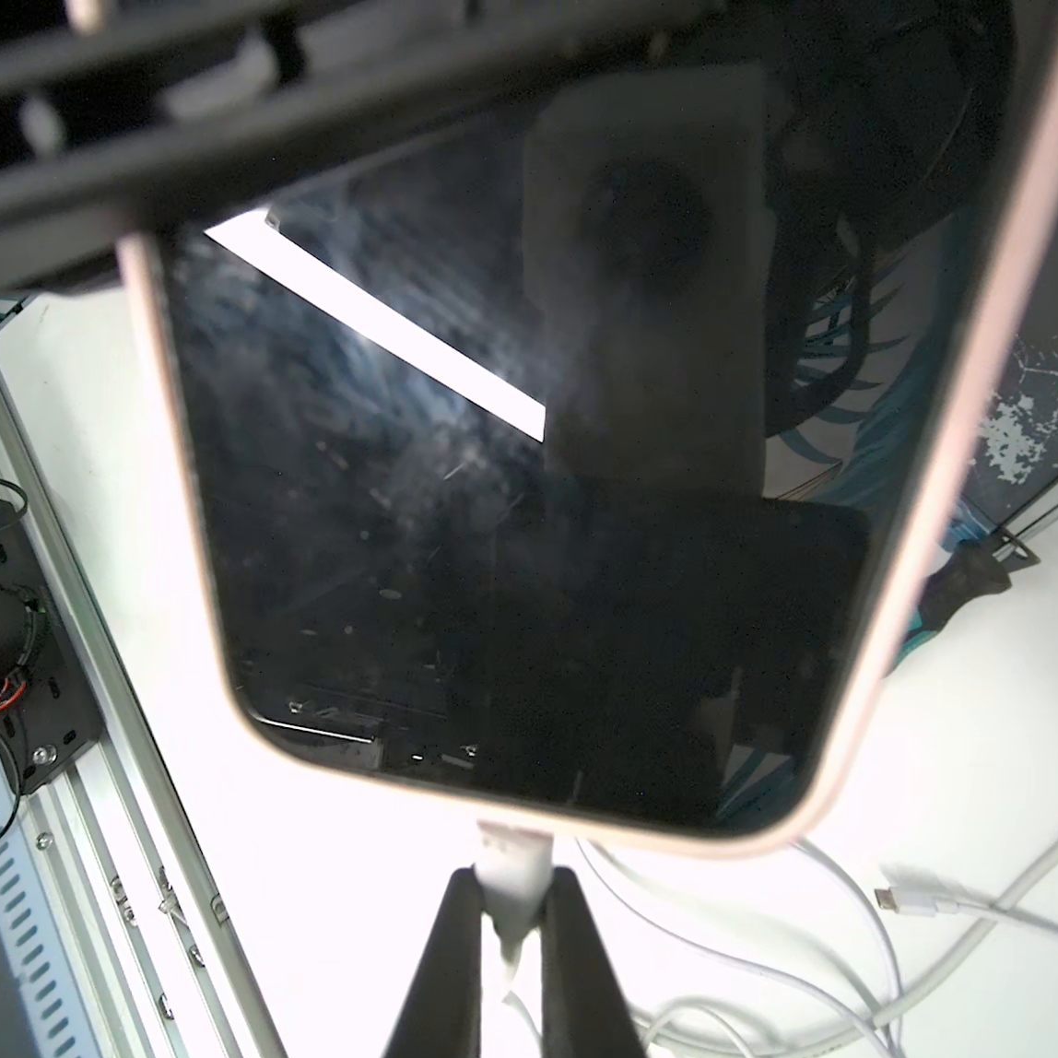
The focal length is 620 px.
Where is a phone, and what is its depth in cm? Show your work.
Location: (582, 366)
Opposite edges: (236, 210), (964, 470)
Size in pixels = sqrt((964 - 236)^2 + (470 - 210)^2) = 773 px
Actual size: about 7.0 cm
Depth = focal length * actual size / size in pixels = 620 * 7.0 / 773 = 5.6 cm
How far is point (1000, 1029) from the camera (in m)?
0.273
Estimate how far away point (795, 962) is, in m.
0.297
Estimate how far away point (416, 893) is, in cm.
34.6
